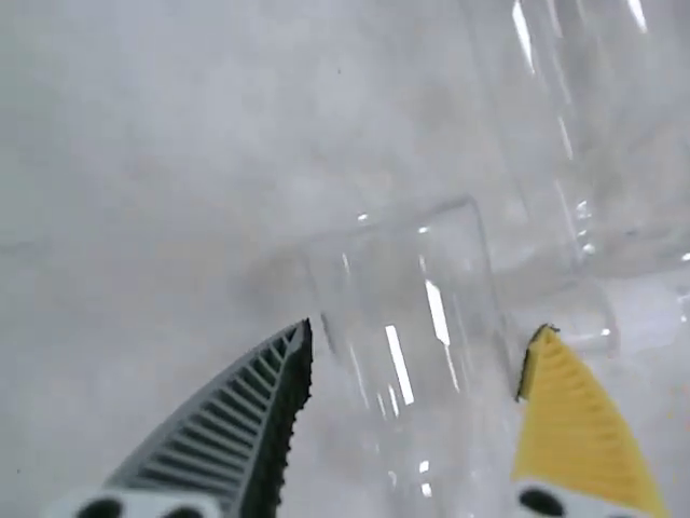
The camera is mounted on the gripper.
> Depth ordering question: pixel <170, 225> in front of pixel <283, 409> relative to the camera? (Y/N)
N.
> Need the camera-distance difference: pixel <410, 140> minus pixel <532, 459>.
0.047 m.
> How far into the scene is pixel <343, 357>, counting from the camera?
0.144 m.
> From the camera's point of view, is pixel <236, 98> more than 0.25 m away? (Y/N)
N.
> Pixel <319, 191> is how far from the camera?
0.135 m.
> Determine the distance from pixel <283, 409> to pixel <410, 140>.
0.077 m.
